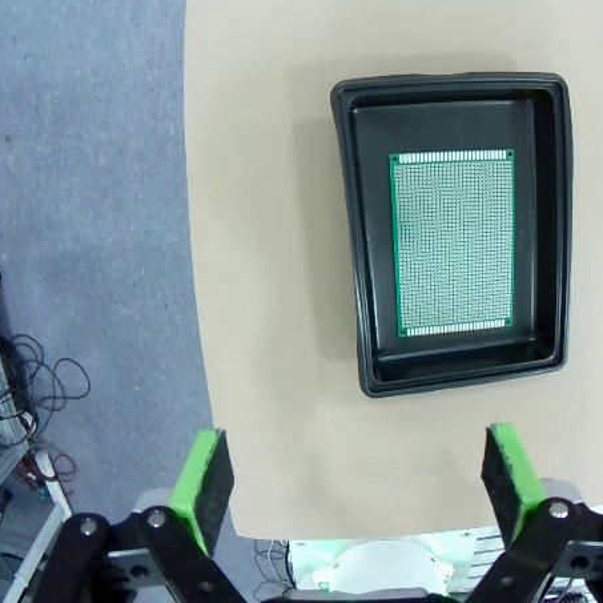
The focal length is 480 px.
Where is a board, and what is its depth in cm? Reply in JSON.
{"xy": [453, 242], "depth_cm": 30.0}
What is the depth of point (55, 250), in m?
1.15
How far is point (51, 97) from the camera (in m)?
1.02
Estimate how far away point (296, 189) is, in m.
0.29
